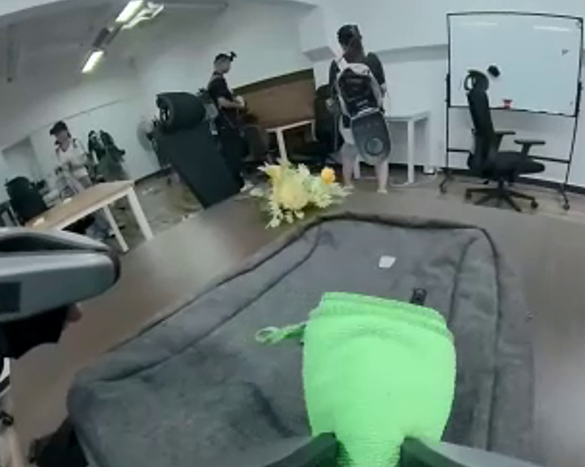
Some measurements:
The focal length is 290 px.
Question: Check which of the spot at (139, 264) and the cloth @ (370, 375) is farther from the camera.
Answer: spot at (139, 264)

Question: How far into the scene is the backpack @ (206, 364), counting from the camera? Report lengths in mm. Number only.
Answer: 236

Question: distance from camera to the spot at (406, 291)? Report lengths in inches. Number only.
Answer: 10.8

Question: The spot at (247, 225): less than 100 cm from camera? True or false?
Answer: true

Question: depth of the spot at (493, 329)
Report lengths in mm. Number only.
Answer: 180

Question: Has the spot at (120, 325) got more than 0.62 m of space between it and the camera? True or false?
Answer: false

